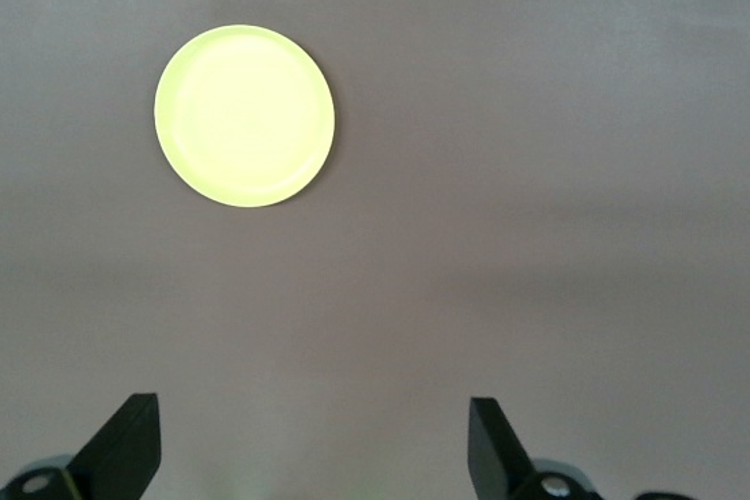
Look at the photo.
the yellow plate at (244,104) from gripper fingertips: 44.2 centimetres.
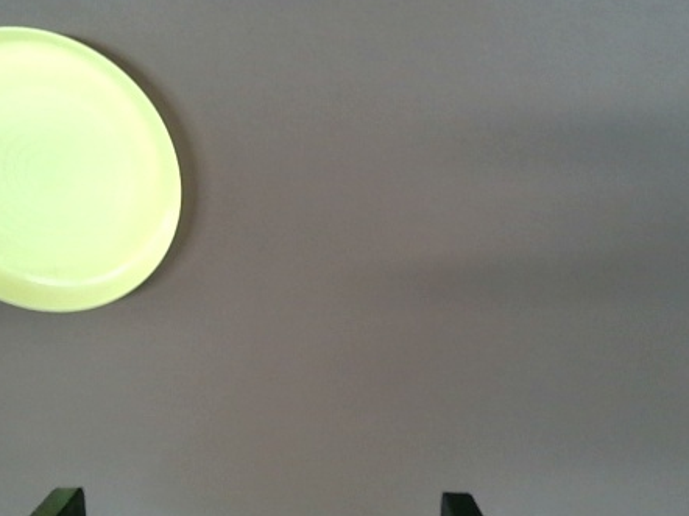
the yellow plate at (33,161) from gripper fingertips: 32.6 centimetres.
